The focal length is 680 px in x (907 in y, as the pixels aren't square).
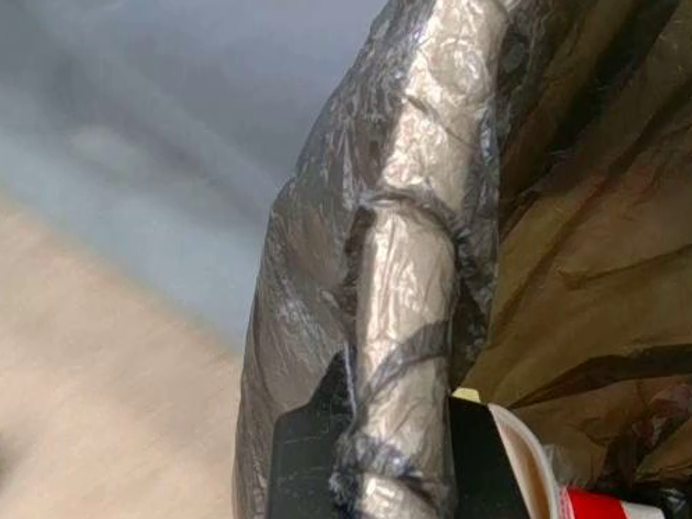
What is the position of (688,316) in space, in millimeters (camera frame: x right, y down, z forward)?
(120, 15, 242)

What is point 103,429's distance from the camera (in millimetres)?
740

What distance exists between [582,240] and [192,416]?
0.58 m

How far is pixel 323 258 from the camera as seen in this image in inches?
5.89

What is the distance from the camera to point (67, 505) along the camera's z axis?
2.234 feet

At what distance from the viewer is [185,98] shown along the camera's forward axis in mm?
562

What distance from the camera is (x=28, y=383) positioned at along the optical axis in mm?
793

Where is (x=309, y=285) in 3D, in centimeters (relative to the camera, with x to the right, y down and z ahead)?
(-0.9, 0.5, 16.0)

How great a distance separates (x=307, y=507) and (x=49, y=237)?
956mm

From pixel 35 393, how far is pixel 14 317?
124 millimetres

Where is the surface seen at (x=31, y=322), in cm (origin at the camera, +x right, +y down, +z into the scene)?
(-40.6, 6.1, 85.8)

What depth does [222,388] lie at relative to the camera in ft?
2.48

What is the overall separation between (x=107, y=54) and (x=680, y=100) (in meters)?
0.51

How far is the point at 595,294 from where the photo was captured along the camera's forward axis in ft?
0.81

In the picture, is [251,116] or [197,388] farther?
[197,388]

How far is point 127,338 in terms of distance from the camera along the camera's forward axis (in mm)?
818

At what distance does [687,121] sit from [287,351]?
13.4cm

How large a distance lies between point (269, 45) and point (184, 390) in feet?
1.10

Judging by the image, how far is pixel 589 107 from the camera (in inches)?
8.03
